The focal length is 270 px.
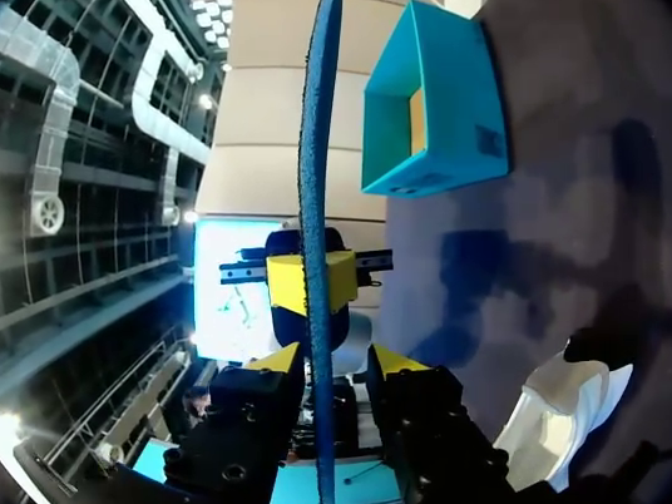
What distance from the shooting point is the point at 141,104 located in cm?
297.5

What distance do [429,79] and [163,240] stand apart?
6515mm

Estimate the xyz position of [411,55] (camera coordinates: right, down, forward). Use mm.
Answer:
(162, -417, 431)

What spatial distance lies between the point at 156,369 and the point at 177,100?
587.2 centimetres

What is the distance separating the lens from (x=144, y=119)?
10.438 feet

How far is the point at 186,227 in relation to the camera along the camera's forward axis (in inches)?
214.16

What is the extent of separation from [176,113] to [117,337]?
472.5cm

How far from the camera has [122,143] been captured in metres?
3.302

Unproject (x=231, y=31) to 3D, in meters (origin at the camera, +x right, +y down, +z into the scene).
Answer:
(-0.945, -1.974, 1.614)

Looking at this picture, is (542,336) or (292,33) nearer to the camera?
(542,336)

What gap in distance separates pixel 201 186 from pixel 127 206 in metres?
3.621

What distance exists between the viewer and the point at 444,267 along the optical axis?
1.635 ft

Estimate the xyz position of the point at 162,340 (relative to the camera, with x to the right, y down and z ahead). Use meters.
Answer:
(-3.861, 1.982, 4.720)

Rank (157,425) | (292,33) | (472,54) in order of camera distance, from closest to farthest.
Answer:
(472,54), (292,33), (157,425)

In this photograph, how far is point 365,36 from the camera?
5.771 ft

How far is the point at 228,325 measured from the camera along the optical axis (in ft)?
5.745

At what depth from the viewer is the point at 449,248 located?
0.482 meters

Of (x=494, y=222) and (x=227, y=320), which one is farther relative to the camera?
(x=227, y=320)

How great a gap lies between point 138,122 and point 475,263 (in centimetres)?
492.8

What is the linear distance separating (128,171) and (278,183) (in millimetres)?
3947

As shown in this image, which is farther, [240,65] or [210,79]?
[210,79]

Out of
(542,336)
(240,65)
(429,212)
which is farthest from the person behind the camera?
(240,65)

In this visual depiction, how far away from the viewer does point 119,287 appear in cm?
389.0
